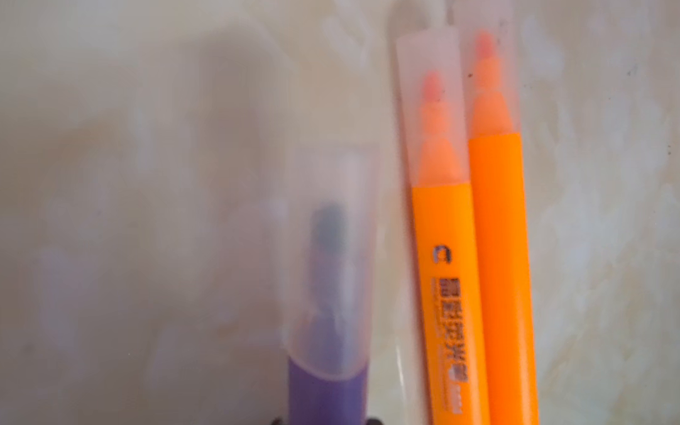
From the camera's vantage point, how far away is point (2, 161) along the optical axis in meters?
0.067

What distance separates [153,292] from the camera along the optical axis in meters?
0.082

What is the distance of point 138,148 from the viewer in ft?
0.257

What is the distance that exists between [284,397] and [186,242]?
4.3 cm

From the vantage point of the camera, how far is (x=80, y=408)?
77 mm

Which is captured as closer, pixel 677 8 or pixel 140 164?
pixel 140 164

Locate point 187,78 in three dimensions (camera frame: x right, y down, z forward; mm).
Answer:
(-30, -25, 82)

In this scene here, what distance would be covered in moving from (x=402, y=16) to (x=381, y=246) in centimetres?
5.7

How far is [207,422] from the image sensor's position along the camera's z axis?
0.091 meters

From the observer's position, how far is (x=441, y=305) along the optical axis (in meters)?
0.115

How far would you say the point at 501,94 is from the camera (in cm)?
12.0

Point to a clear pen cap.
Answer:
(327, 251)

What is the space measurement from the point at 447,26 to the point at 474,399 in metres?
0.096

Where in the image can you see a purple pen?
(327,414)

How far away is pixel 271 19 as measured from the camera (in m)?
0.091

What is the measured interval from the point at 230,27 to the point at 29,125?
4.1cm

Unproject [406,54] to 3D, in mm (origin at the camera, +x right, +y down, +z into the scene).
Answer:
(17, -39, 111)

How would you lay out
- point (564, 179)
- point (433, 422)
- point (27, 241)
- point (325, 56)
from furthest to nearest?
point (564, 179) → point (433, 422) → point (325, 56) → point (27, 241)

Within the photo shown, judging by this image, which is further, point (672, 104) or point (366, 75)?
point (672, 104)
